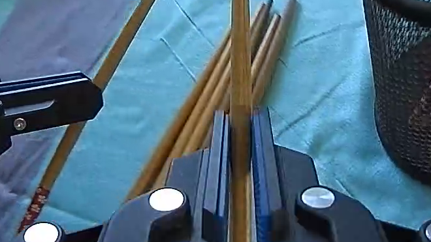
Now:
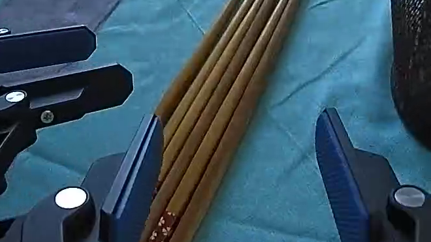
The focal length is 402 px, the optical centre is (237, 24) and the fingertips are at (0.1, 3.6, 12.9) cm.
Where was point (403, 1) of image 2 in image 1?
[382, 46]
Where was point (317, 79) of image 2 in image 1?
[304, 117]
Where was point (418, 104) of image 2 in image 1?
[401, 138]
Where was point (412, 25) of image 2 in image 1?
[390, 66]
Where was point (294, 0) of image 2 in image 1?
[278, 38]
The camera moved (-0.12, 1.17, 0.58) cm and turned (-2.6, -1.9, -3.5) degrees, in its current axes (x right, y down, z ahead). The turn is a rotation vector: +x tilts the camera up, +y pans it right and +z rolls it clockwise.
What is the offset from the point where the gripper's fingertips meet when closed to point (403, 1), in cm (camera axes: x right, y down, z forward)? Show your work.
Match in image 1: (382, 46)
Lens distortion: too large to triangulate
Depth by eye ≈ 11.1 cm
Right of the camera ≈ 4.9 cm
Down from the camera ≈ -0.7 cm
Offset = (right, down, depth) - fingertips = (4.9, -0.7, 11.1) - (0.1, 3.6, 12.9) = (4.8, -4.3, -1.8) cm
Would closing now pinch that exact spot? no
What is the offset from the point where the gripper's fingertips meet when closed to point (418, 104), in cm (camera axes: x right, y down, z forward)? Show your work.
Match in image 1: (401, 138)
Lens distortion: too large to triangulate
Depth by eye ≈ 13.1 cm
Right of the camera ≈ 6.4 cm
Down from the camera ≈ 2.9 cm
Offset = (right, down, depth) - fingertips = (6.4, 2.9, 13.1) - (0.1, 3.6, 12.9) = (6.3, -0.7, 0.2) cm
Would closing now pinch that exact spot? no
